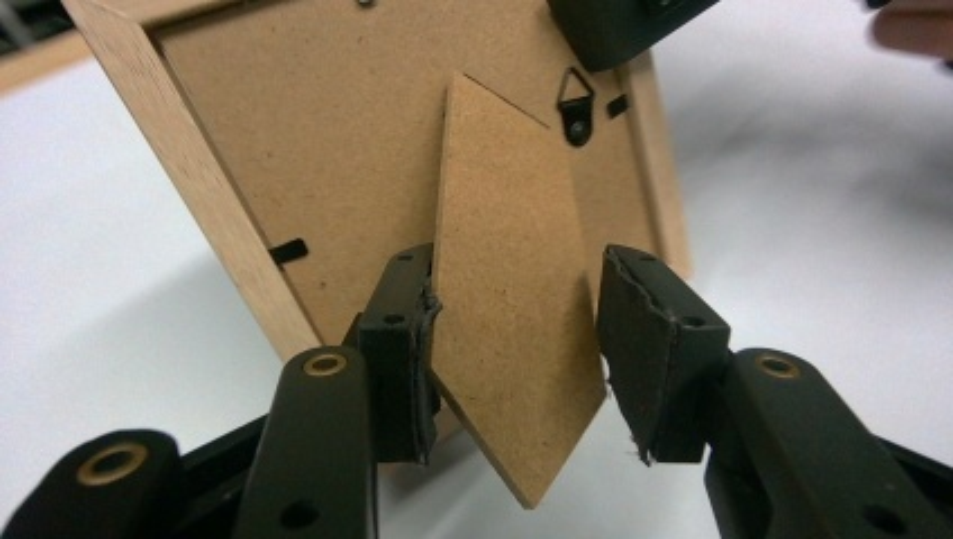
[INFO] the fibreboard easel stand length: 8.5 centimeters
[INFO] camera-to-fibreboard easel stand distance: 8.5 centimeters
